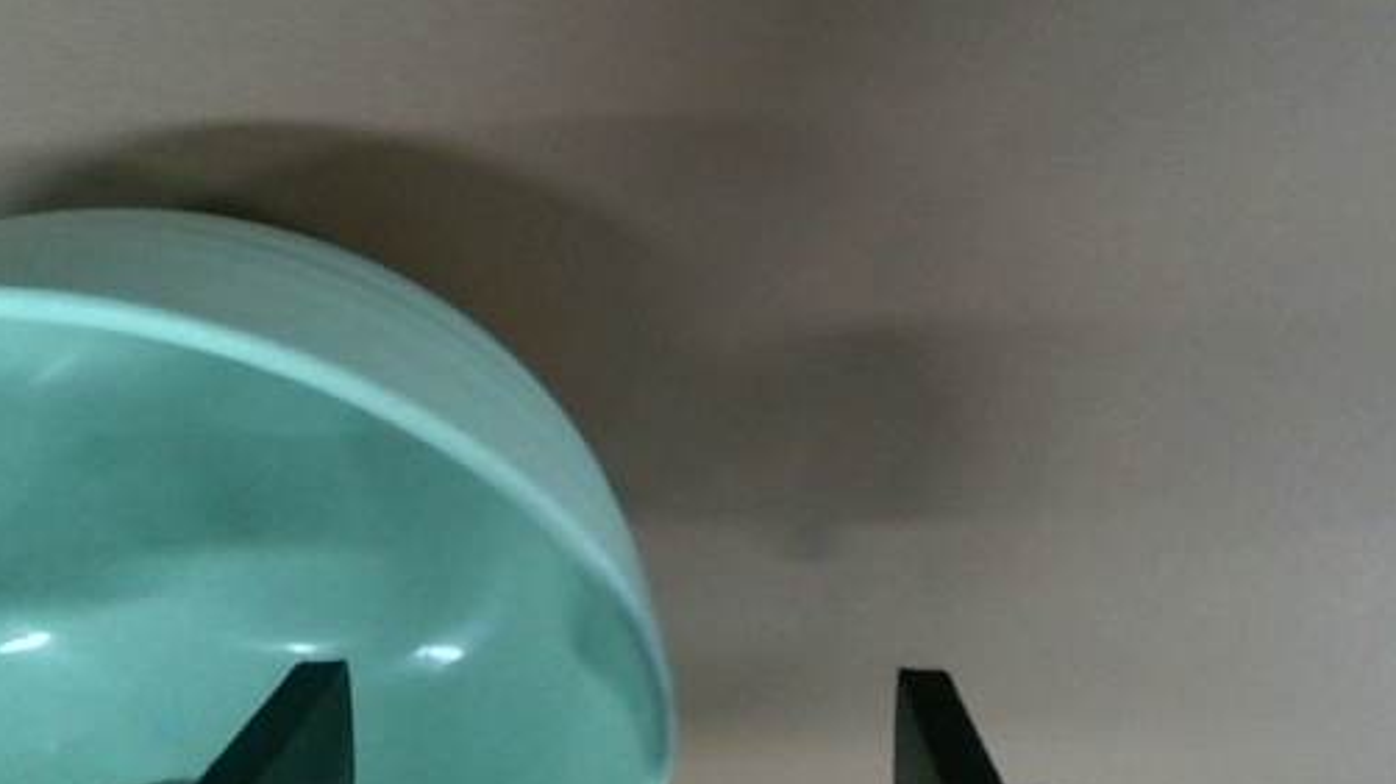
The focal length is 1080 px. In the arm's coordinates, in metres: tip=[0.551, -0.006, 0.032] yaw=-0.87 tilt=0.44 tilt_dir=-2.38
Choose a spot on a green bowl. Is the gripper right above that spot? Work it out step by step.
Green bowl: pixel (143, 460)
Spot straight below the gripper: (631, 704)
Gap right in the picture ≈ -0.076 m
Gap up in the picture ≈ 0.029 m
Picture right, in the arm's axes = (cos(yaw), sin(yaw)) = (cos(-0.87), sin(-0.87)) = (0.645, -0.764)
Picture up, in the arm's axes = (-sin(yaw), cos(yaw)) = (0.764, 0.645)
Move = gap right × picture right + gap up × picture up = -0.076 × (0.645, -0.764) + 0.029 × (0.764, 0.645) = (-0.027, 0.077) m
Goal = tip + move = (0.551, -0.006) + (-0.027, 0.077) = (0.524, 0.071) m
Distance to move = √((-0.027)² + 0.077²) = 0.082 m
Lined up (within 0.02 m)? 0.082 ≥ 0.02, so no
